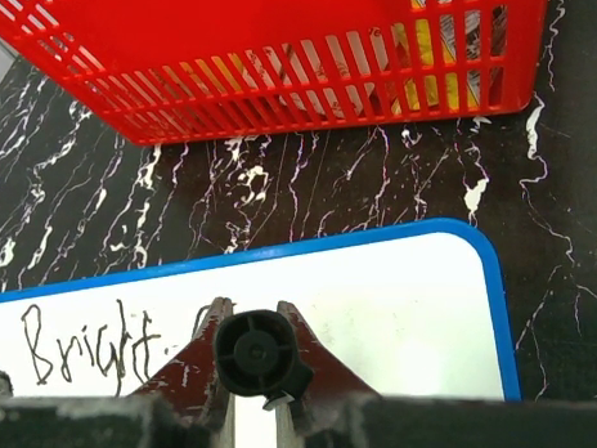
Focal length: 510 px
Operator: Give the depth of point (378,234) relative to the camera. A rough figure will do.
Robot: 205mm
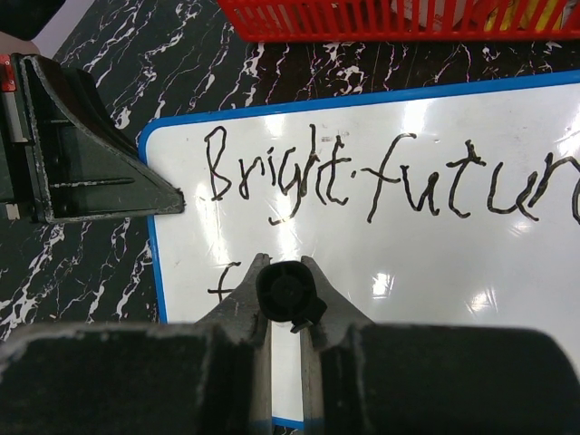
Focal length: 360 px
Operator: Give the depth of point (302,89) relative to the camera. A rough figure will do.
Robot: 402mm
